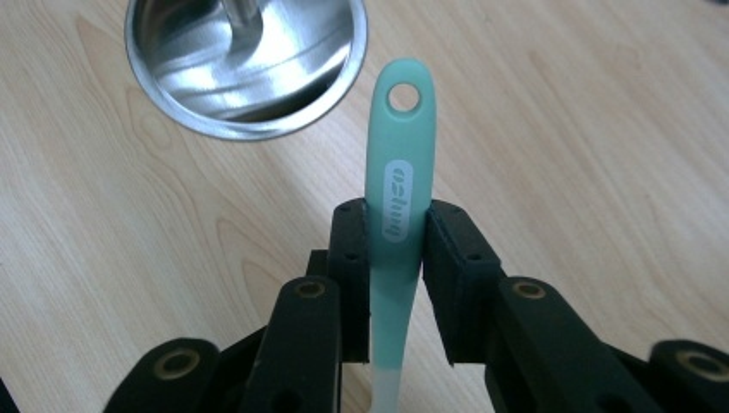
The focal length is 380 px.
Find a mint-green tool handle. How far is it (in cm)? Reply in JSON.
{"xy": [401, 143], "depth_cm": 8.9}
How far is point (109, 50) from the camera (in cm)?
22.3
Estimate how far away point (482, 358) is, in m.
0.08
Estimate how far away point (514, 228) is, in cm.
22.4
